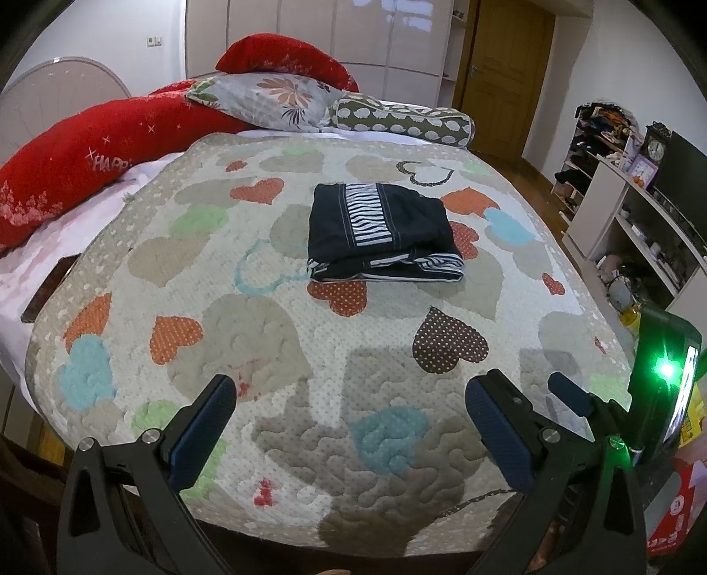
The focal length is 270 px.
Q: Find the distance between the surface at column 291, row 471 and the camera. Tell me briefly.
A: Close to 6.4 inches.
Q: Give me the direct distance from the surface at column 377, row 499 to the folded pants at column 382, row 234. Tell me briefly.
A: Roughly 8.7 inches in a straight line.
